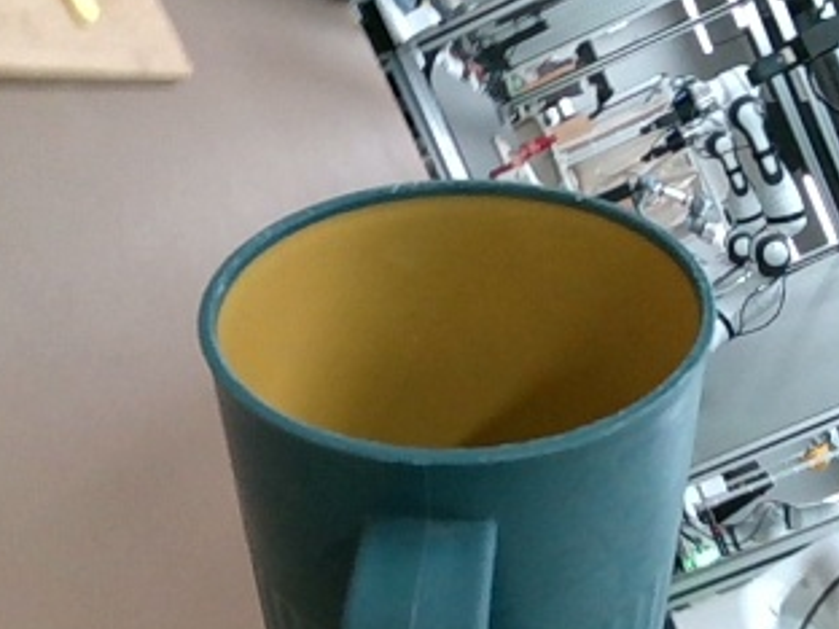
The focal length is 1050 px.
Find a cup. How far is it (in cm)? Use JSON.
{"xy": [458, 369], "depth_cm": 21.1}
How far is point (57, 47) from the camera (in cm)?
58.2
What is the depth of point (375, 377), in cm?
20.6
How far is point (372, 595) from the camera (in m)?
0.127
